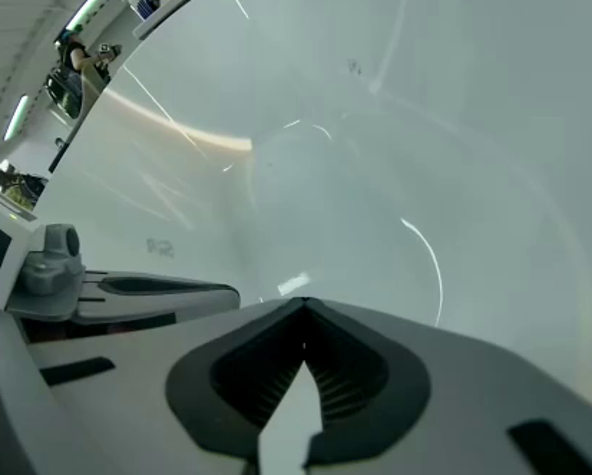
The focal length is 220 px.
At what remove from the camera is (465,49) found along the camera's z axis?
0.105m

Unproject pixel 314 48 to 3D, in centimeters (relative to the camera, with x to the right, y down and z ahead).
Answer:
(3.5, -36.9, 32.5)

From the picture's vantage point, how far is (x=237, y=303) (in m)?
0.153

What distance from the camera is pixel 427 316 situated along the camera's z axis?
0.943 ft

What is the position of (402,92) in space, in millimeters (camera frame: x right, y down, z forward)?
(135, -178, 216)

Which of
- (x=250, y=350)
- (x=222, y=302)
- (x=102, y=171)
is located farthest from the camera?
(x=102, y=171)

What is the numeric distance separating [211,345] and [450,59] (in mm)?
258

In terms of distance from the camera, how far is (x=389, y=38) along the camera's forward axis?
170 mm

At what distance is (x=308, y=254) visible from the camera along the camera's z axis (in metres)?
0.450

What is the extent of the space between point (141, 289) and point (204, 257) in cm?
38.6

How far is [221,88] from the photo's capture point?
57.4 centimetres

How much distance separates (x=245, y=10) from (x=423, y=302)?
79.2 centimetres

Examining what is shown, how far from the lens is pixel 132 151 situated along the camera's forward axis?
1.622 feet

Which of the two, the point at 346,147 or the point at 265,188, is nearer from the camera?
the point at 346,147

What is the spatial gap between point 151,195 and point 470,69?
2.054ft

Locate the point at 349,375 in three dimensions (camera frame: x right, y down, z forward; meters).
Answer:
(0.020, 0.055, 0.079)

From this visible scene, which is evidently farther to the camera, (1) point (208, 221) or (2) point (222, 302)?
(1) point (208, 221)

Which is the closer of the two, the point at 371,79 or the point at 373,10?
the point at 373,10

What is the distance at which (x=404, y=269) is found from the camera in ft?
1.059

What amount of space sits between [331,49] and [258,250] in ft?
1.471

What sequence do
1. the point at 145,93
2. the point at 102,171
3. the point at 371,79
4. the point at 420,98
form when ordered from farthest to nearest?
the point at 145,93 > the point at 102,171 > the point at 371,79 > the point at 420,98

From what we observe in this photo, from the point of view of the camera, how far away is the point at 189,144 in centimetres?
65.5

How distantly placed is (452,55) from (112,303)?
296mm
